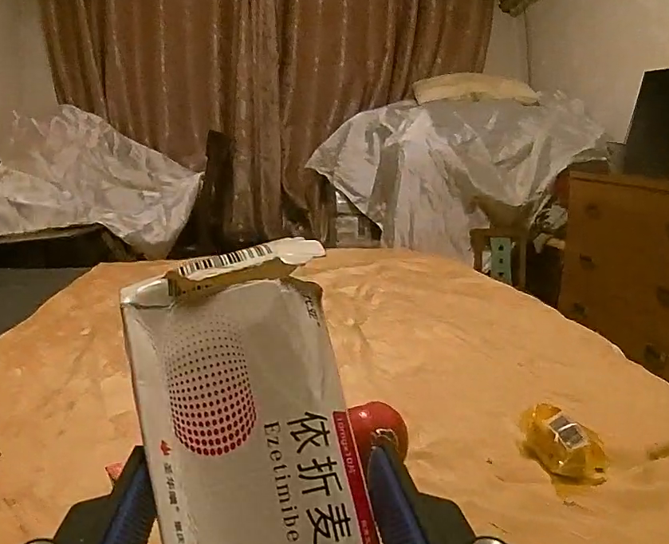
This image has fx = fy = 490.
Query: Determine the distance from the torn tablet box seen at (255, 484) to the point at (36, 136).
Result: 2.4 m
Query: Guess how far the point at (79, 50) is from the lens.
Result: 2.3 m
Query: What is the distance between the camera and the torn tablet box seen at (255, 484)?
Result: 0.1 m
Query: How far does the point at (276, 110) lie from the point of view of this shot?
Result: 2.5 m
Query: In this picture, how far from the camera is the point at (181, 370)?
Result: 0.1 m
